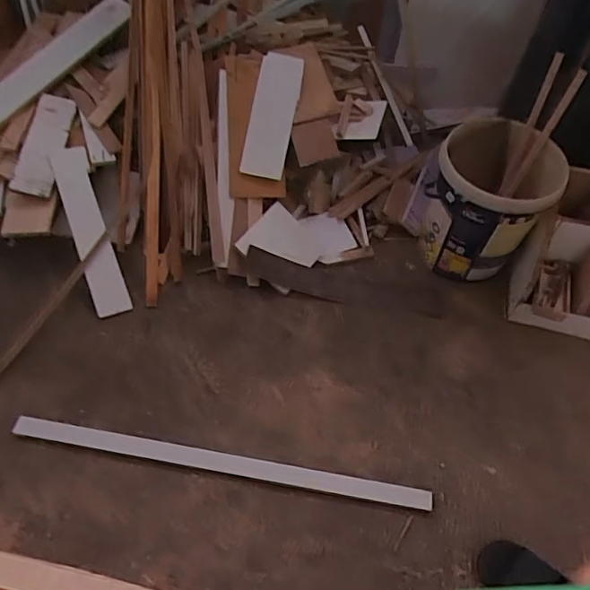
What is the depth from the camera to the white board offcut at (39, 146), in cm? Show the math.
Edges: (57, 96), (27, 194)
Actual size across the line of sight ≈ 29.1 cm
Apparent size = sqrt((57 - 27)^2 + (194 - 96)^2) = 102 px
Focal length ≈ 520 px
Distance = focal length * actual size / apparent size = 520 * 29.1 / 102 = 148.4 cm
